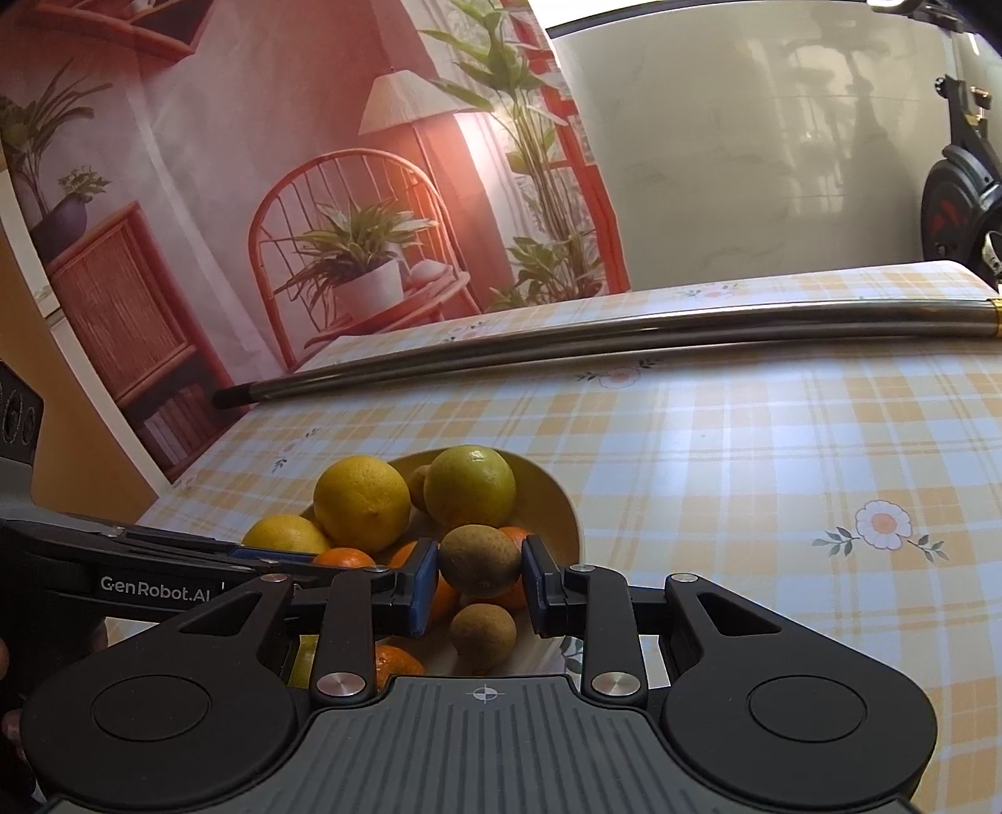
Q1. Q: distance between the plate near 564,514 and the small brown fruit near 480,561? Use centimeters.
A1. 8.6

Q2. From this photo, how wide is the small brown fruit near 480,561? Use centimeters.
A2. 2.5

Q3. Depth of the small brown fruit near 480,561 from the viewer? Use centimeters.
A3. 13.1

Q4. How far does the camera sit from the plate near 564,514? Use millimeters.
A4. 208

